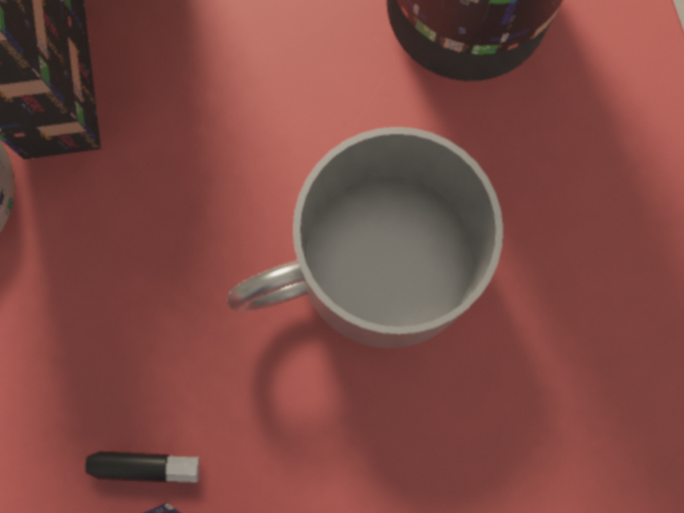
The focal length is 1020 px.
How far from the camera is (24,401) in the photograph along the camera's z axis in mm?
513

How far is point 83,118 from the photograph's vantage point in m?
0.50

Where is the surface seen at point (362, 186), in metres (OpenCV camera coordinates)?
(0.010, -0.036, 0.528)

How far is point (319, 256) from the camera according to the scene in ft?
1.71

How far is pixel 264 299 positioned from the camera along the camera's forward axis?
49.3cm

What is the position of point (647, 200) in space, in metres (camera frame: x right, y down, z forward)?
(0.158, -0.029, 0.531)

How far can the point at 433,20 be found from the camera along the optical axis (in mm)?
481

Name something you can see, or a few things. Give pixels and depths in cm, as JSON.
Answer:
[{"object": "plug", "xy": [142, 466], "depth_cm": 49.5}, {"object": "mug", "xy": [387, 239], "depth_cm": 52.3}]

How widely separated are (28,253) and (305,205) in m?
0.16

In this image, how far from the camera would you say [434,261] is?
521mm

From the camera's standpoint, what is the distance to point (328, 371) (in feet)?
1.69

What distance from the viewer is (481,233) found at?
48.8cm
